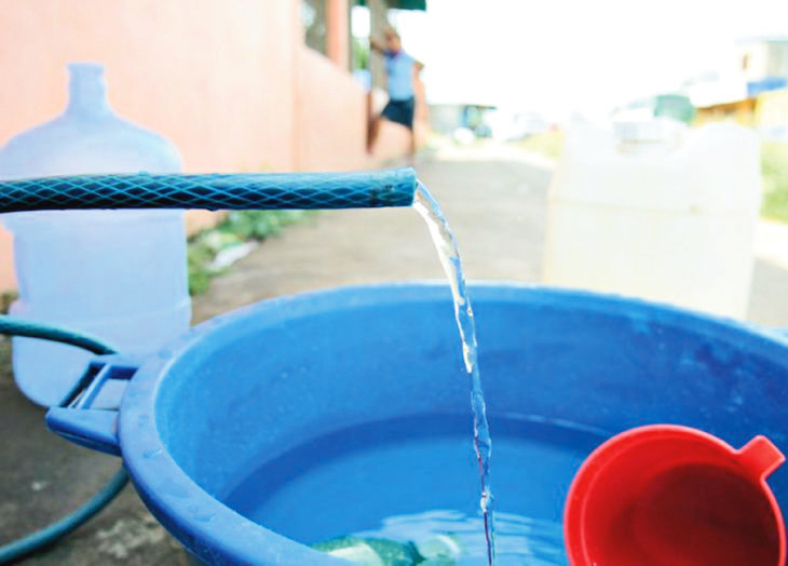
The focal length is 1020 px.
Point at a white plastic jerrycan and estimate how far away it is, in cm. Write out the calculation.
Pixel: (656, 214)
Opposite edges: (548, 210), (756, 218)
Size in pixels = √((756 - 548)² + (218 - 210)²) = 208 px
Real size ≈ 29.4 cm
Depth = focal length · real size / size in pixels = 1020 · 29.4 / 208 = 144.2 cm
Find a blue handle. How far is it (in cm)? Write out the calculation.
Pixel: (83, 412)
Opposite edges: (76, 443), (117, 354)
Size in pixels = √((117 - 76)² + (443 - 354)²) = 98 px
Real size ≈ 10.7 cm
Depth = focal length · real size / size in pixels = 1020 · 10.7 / 98 = 111.4 cm
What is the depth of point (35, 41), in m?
1.56
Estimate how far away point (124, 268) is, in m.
1.42
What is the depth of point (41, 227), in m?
1.39
